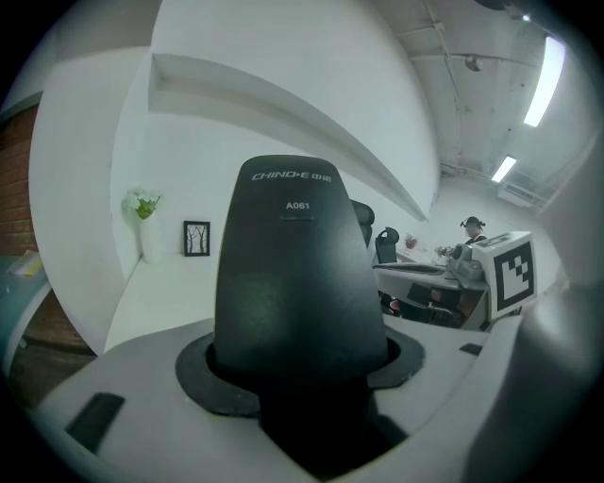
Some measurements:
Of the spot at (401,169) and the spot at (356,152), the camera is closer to the spot at (356,152).
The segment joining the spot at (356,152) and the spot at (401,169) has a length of 63.1 cm.
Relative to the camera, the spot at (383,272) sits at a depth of 15.4 cm.
